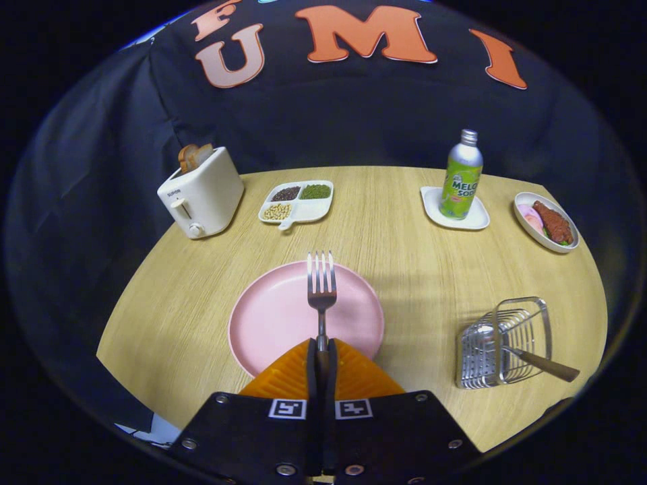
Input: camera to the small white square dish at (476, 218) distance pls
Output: 13.7 inches
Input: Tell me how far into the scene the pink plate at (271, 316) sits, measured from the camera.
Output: 10.7 inches
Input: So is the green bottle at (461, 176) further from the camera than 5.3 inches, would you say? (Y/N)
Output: Y
